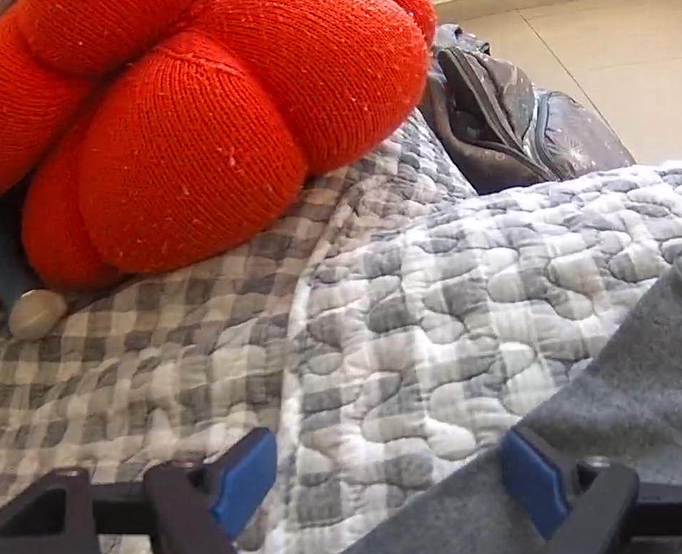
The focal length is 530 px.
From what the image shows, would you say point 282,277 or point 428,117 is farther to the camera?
point 428,117

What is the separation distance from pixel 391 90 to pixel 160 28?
0.501ft

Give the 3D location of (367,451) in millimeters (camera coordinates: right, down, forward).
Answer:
(8, 56, 166)

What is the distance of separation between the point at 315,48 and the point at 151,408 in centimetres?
20.3

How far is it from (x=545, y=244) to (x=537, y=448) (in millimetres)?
112

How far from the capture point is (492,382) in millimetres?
166

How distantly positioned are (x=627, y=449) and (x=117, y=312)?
0.273m

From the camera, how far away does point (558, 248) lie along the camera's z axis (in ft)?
0.651

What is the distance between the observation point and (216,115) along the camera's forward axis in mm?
255

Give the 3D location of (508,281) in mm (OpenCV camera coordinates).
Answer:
(63, 1, 195)

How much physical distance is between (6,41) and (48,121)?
62mm

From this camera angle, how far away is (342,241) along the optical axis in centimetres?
28.4

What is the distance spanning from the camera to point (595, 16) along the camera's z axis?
1.511m

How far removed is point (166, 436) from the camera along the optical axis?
0.220 metres

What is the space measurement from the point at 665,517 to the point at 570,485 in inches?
0.84

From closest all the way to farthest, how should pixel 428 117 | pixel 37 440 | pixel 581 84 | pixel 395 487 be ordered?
pixel 395 487, pixel 37 440, pixel 428 117, pixel 581 84

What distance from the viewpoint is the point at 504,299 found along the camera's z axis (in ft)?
0.624

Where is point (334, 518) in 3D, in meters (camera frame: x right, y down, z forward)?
(-0.003, 0.074, 0.152)

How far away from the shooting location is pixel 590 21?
58.79 inches

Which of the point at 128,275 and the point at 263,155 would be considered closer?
the point at 263,155

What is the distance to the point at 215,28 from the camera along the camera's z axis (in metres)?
0.293

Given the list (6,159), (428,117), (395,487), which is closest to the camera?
(395,487)
